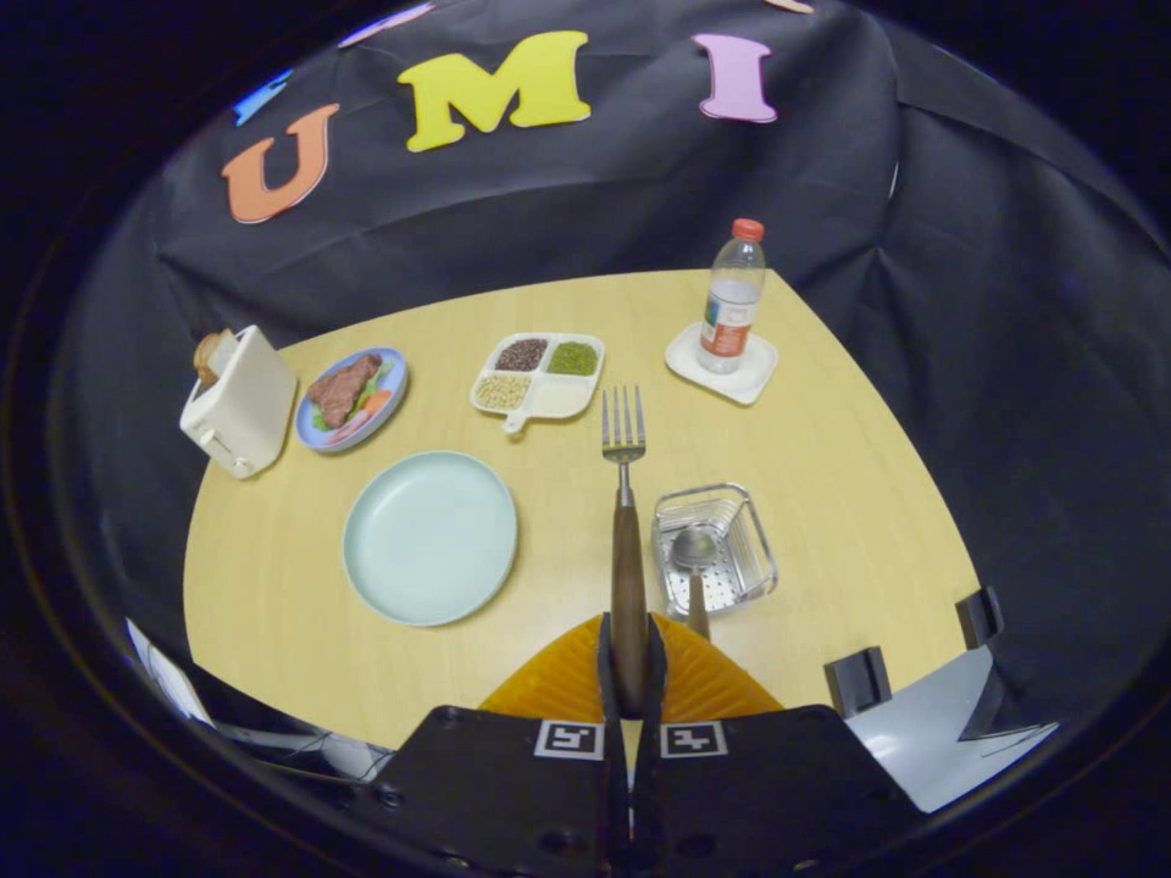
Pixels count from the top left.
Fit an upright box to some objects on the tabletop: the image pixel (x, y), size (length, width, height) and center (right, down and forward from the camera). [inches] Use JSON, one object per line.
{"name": "white divided dish", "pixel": [550, 396], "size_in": [6.1, 5.9, 0.7], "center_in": [-2.5, -2.8, 19.4]}

